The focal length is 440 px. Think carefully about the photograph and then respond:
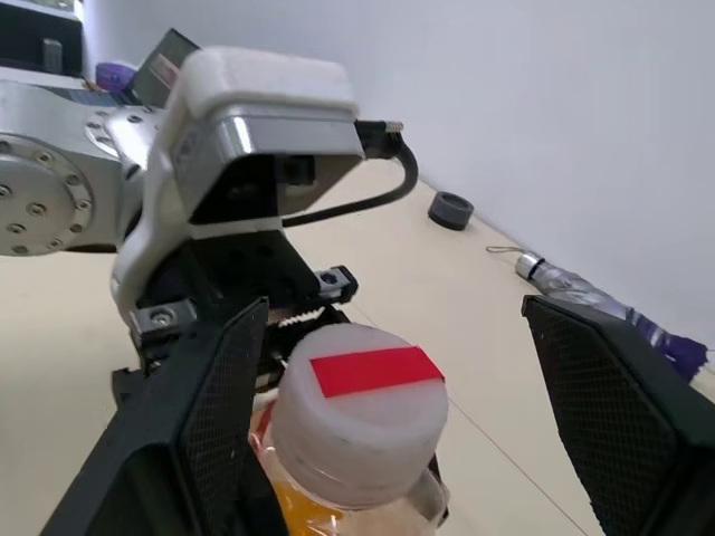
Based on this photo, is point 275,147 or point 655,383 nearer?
point 655,383

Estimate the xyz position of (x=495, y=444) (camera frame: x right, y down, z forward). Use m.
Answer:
(0.111, 0.134, 0.333)

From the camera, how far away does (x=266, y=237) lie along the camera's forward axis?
15.8cm

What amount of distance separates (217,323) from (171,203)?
66mm

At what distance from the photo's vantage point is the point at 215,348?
7.4 centimetres

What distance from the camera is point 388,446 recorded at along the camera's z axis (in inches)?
3.56

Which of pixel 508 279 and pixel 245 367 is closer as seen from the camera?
pixel 245 367

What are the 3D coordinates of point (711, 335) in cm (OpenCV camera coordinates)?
(43.7, 8.2, 52.7)

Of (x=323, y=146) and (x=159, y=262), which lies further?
(x=159, y=262)

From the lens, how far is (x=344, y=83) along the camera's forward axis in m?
0.119

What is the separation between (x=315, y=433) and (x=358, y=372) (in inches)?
0.67

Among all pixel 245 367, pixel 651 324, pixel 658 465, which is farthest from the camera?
pixel 651 324

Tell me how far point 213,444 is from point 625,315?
55.9 cm

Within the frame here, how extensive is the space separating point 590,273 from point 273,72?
0.624m

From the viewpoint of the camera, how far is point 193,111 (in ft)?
0.337

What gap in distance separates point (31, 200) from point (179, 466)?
15.8 centimetres

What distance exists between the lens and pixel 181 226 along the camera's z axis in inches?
5.53

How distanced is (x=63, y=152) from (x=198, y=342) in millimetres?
136

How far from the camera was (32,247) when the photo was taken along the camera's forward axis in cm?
18.4

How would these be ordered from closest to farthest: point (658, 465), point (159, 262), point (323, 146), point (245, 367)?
1. point (658, 465)
2. point (245, 367)
3. point (323, 146)
4. point (159, 262)

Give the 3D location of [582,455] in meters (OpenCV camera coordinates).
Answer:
(0.042, 0.033, 0.078)

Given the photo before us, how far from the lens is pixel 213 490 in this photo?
67mm

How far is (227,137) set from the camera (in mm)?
101
